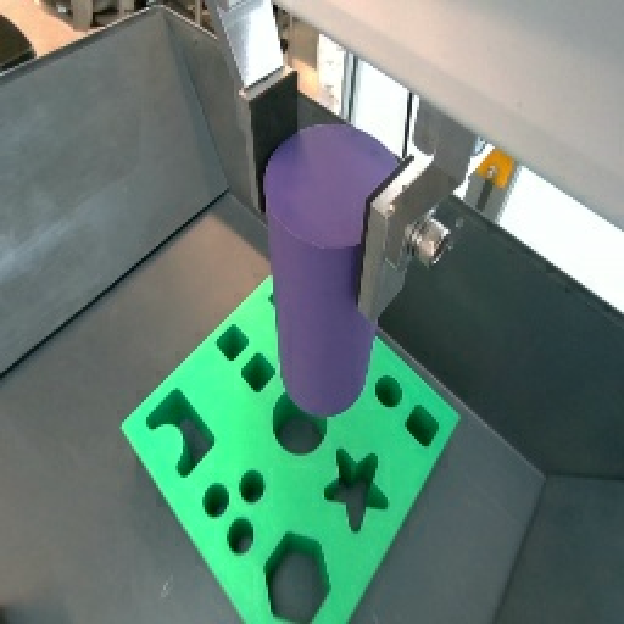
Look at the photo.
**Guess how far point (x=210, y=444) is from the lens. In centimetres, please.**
39.2 centimetres

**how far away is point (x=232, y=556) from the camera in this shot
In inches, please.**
12.0 inches

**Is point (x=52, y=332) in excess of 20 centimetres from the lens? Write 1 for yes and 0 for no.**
1

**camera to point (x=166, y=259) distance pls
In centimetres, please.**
51.5 centimetres

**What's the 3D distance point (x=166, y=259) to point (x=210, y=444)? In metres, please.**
0.218 metres

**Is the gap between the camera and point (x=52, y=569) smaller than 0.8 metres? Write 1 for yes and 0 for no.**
1

